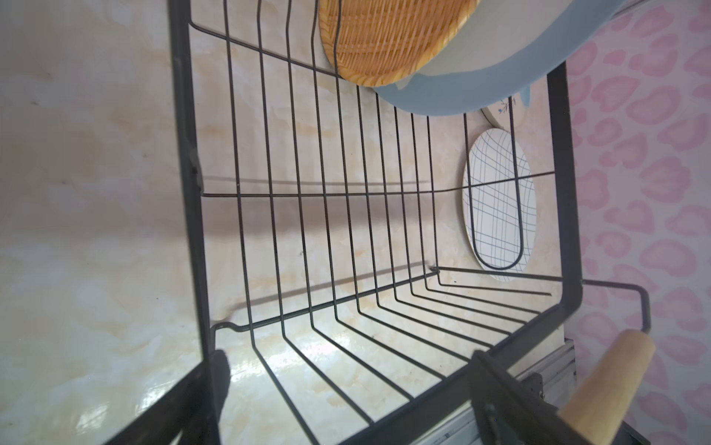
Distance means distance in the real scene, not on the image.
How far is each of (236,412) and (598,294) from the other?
2.622 feet

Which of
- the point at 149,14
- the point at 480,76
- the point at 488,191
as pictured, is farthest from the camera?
the point at 488,191

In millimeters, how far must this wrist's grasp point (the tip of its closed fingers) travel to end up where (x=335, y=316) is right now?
172

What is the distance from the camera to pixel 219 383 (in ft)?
0.287

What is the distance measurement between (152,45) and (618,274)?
89.9 cm

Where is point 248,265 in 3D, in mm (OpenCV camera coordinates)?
(-86, 35, 220)

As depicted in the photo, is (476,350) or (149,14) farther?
(149,14)

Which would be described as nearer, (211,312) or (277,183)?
(211,312)

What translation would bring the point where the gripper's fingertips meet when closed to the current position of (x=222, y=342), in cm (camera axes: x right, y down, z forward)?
(-10.3, 4.3, 11.5)

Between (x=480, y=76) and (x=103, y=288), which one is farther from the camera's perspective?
(x=480, y=76)

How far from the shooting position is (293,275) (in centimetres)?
24.0

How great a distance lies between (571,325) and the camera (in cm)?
63.4

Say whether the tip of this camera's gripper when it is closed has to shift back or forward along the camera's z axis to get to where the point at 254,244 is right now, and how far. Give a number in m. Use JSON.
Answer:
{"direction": "forward", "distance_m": 0.129}

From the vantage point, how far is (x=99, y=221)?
0.563 ft

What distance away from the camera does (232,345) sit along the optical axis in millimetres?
212

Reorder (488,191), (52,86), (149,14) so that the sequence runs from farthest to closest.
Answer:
(488,191) > (149,14) > (52,86)

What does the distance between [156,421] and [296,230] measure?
183mm

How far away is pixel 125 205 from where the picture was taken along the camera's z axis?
17.9 cm

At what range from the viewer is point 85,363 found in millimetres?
165

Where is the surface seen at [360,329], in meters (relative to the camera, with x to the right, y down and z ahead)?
(0.016, 0.111, 0.277)

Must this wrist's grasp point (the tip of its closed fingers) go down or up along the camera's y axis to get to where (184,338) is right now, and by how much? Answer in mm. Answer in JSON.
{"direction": "down", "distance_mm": 34}

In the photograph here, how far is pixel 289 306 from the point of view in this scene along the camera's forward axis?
0.237m

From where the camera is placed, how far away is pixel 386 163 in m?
0.306

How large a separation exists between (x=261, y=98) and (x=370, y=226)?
0.164m

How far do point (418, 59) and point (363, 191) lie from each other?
0.128m

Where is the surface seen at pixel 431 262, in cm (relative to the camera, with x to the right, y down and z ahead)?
(11.9, 5.2, 34.7)

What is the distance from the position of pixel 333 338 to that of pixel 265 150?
188 millimetres
